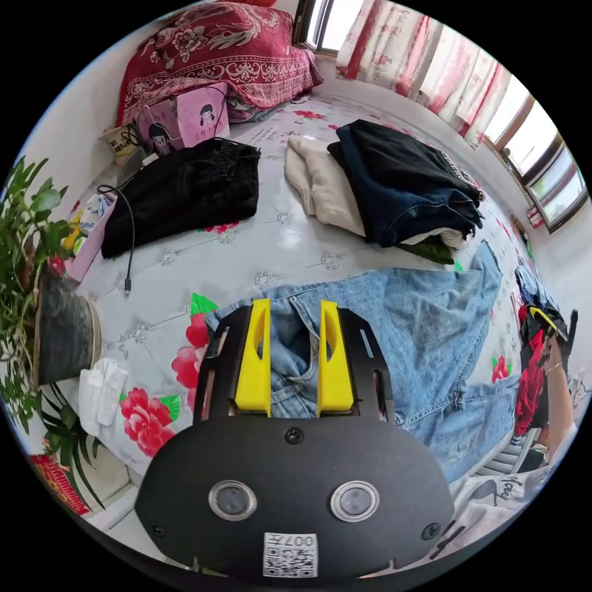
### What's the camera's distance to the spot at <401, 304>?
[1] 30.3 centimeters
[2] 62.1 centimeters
1

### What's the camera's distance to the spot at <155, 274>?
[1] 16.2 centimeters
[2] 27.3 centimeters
2

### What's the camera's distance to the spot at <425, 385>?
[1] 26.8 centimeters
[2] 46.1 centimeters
1

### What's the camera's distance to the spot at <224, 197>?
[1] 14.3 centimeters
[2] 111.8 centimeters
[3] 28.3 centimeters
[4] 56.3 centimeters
3

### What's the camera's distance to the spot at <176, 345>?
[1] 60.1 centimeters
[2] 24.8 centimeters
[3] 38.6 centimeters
2

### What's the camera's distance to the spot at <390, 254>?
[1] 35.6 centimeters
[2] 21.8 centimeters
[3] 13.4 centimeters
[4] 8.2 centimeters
1

